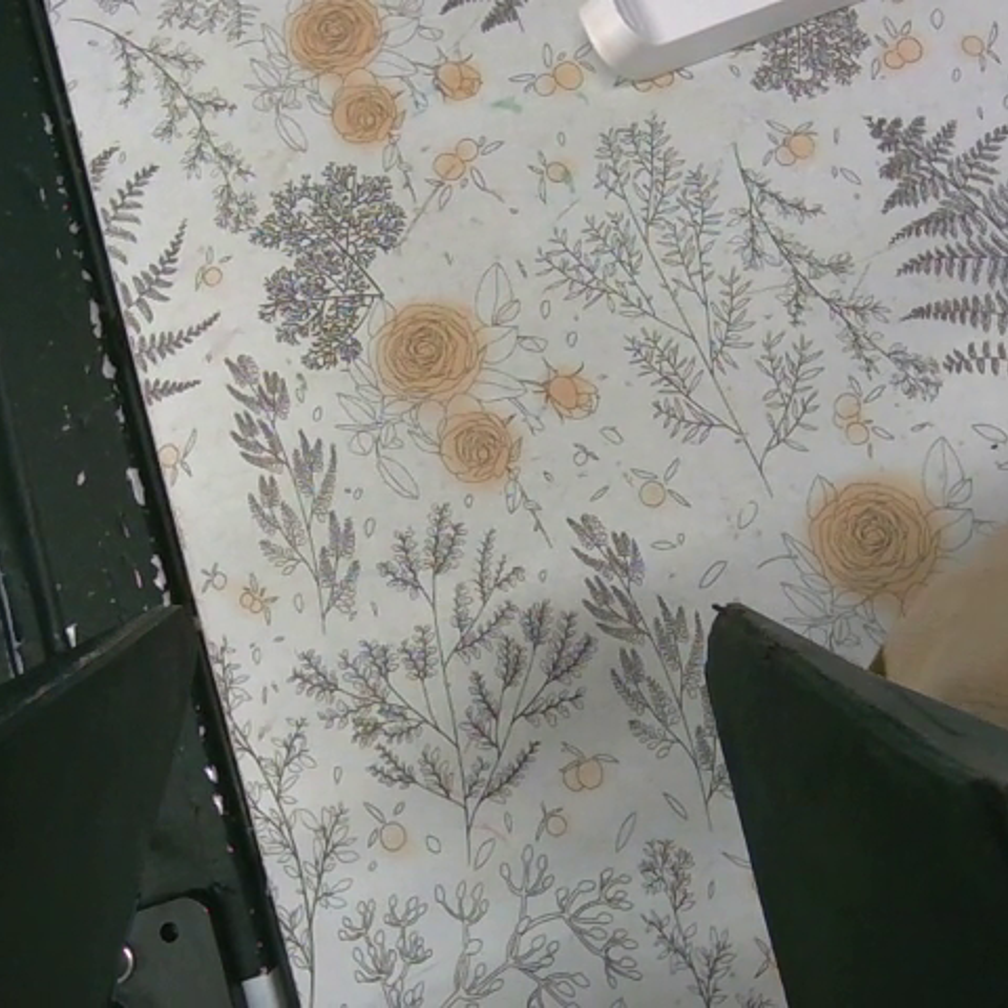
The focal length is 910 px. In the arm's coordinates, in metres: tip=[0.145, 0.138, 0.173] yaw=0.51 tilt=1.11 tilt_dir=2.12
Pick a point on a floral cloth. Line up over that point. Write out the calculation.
Floral cloth: pixel (622, 351)
Where the gripper would land: (488, 679)
Error right in the picture ~ 0.051 m
Error up in the picture ~ 0.118 m
Picture right, in the arm's axes = (cos(yaw), sin(yaw)) = (cos(0.51), sin(0.51)) = (0.873, 0.488)
Picture up, in the arm's axes = (-sin(yaw), cos(yaw)) = (-0.488, 0.873)
Move = error right * picture right + error up * picture up = 0.051 * (0.873, 0.488) + 0.118 * (-0.488, 0.873) = (-0.013, 0.128) m
Target = tip + move = (0.145, 0.138) + (-0.013, 0.128) = (0.132, 0.266) m
Length of the move = sqrt((-0.013)**2 + 0.128**2) = 0.129 m
Lined up before moving (within 0.02 m)? 0.129 >= 0.02, so no
